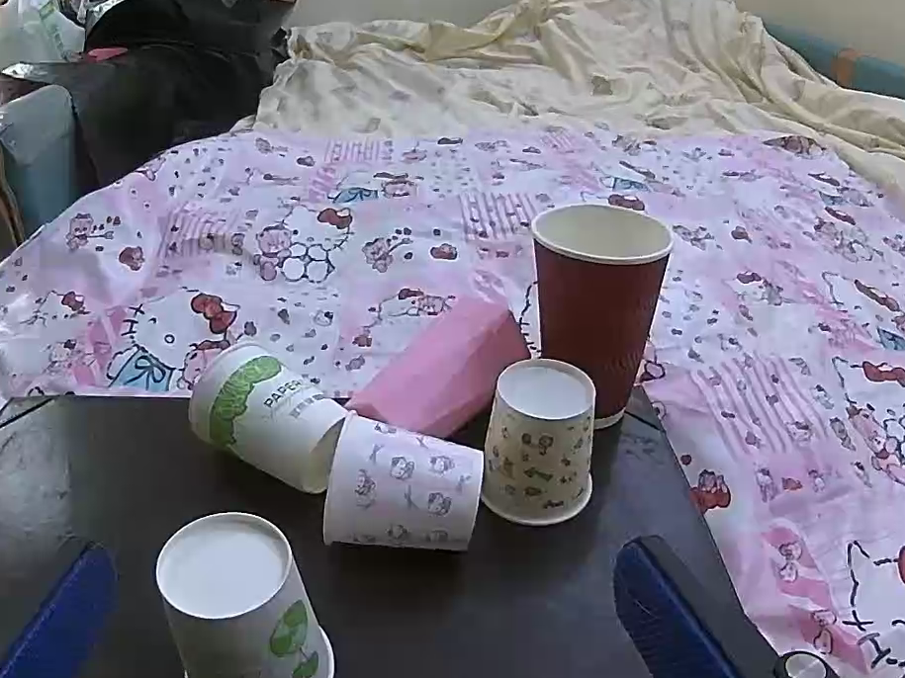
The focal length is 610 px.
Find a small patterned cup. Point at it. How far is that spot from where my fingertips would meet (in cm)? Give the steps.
Where the fingertips would meet: pixel (368, 536), depth ≈ 12.9 cm
Small patterned cup: pixel (538, 436), depth ≈ 29.4 cm
Forward = object depth - fingertip depth = 29.4 - 12.9 = 16.5 cm
Right of the fingertips ≈ 8.6 cm
Down from the fingertips ≈ -0.3 cm
Total distance = sqrt(forward^2 + right^2 + down^2) = sqrt(16.5^2 + 8.6^2 + (-0.3)^2) = 18.6 cm
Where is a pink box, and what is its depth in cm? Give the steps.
Location: (439, 382)
Edge pixels: (411, 341), (479, 412)
Size in the image = sqrt((479 - 411)^2 + (412 - 341)^2) = 98 px
Real size ≈ 6.0 cm
Distance = focal length * real size / size in the image = 610 * 6.0 / 98 = 37.3 cm
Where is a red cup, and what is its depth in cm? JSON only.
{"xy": [598, 257], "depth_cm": 30.1}
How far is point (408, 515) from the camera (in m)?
0.281
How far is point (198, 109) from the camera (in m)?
1.111
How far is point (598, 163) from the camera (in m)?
0.739
